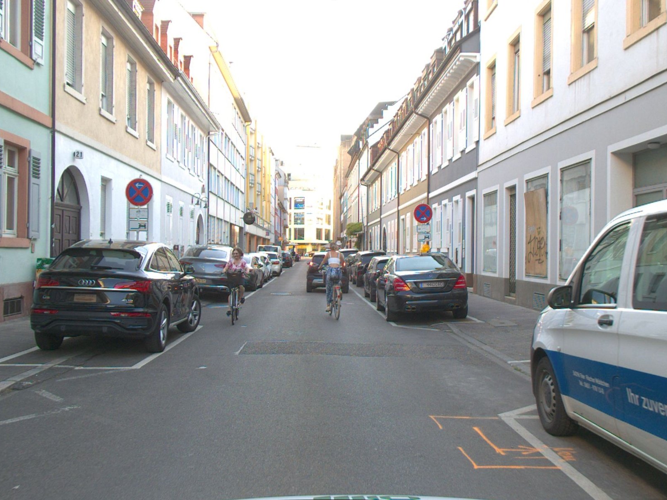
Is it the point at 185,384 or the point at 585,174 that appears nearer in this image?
the point at 185,384

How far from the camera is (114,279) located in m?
9.52

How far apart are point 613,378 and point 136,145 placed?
20088 millimetres

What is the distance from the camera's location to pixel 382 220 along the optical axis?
53640 millimetres

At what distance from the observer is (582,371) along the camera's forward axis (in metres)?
5.19

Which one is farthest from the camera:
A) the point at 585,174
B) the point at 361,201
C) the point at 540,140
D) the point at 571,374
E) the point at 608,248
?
the point at 361,201

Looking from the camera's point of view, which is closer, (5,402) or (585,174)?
(5,402)

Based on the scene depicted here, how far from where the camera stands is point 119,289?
9.54 metres

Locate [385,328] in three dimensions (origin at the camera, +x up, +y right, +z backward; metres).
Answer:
(-1.57, 1.10, -14.22)

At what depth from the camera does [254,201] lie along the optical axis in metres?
72.9

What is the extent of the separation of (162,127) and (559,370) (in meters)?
23.3

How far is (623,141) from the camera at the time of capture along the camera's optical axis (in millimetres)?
12300

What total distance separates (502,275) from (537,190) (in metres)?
3.89

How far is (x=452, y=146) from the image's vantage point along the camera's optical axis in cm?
2700

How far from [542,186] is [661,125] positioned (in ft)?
22.3

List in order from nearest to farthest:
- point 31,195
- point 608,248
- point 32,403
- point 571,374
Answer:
point 608,248
point 571,374
point 32,403
point 31,195

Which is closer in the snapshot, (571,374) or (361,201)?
(571,374)

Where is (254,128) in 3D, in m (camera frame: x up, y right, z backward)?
(12.56, -8.55, -72.70)

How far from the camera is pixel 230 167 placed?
48.1 meters

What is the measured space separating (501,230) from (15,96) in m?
13.5

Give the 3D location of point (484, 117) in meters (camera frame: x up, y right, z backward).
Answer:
(4.20, 5.04, -22.42)

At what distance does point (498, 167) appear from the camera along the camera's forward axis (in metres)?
20.5

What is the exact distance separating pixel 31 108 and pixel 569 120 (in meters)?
11.5
